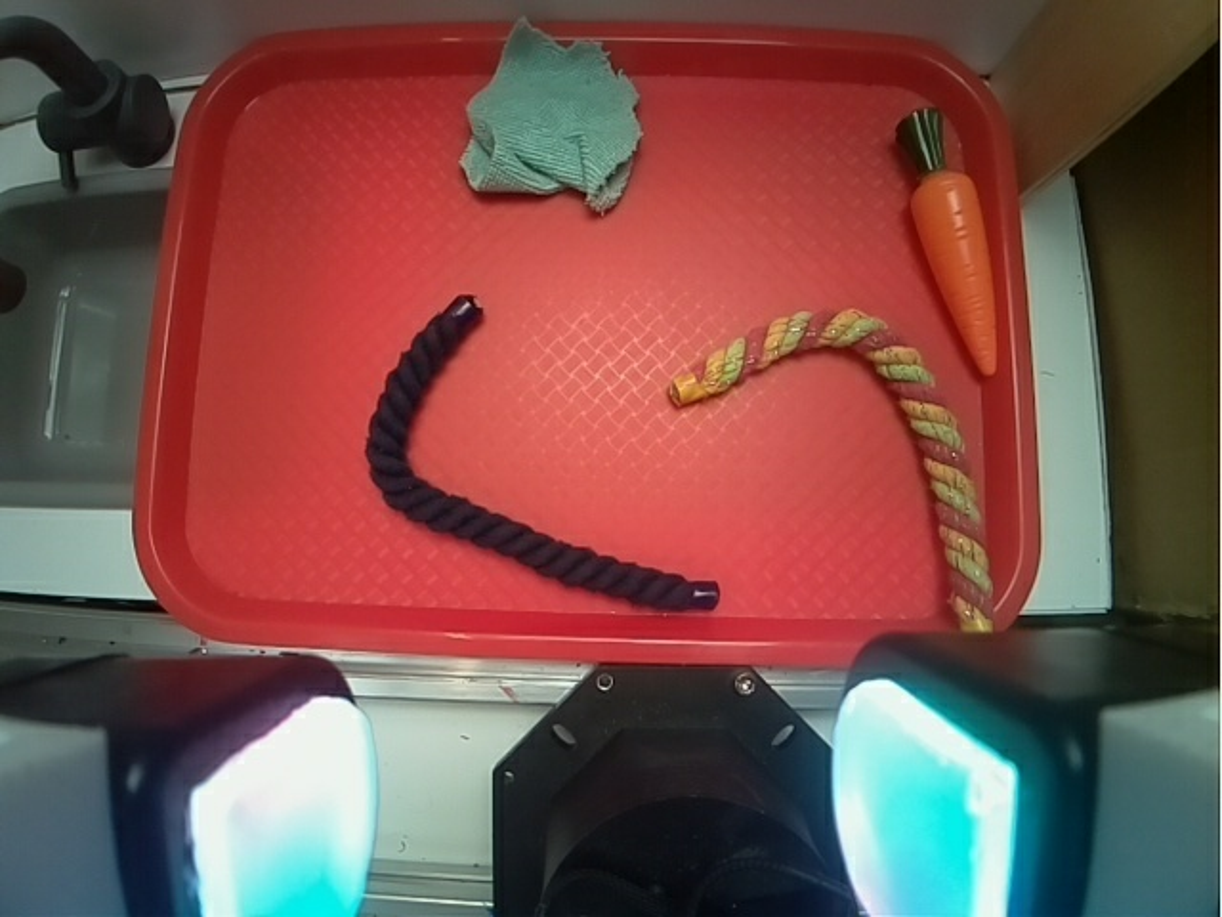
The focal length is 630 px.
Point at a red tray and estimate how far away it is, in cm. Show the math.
Location: (209, 287)
Edges: (152, 336), (1029, 351)
Span in the image = √((1029 - 152)² + (351 - 336)²) = 877 px
True span ≈ 41.4 cm
Distance = focal length · true span / span in the image = 630 · 41.4 / 877 = 29.7 cm
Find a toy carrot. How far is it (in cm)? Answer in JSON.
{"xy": [951, 230], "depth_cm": 27.8}
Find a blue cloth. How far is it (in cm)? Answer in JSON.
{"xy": [552, 132], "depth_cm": 30.1}
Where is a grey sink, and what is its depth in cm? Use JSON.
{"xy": [67, 381], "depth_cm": 31.9}
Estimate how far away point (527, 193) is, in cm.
31.1
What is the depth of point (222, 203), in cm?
31.8
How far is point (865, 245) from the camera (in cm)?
30.0
